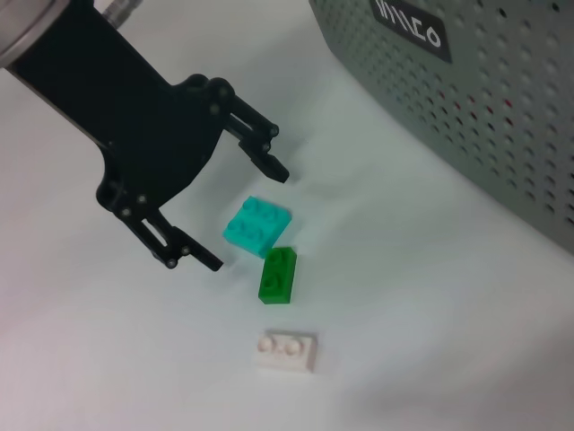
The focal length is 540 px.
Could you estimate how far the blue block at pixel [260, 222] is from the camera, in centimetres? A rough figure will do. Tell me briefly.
Roughly 33 cm.
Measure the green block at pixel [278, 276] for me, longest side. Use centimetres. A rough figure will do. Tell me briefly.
Roughly 3 cm.
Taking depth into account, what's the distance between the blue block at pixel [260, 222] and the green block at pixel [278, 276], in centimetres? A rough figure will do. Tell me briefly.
approx 4 cm
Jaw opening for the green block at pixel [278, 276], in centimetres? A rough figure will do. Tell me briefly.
Approximately 2 cm.
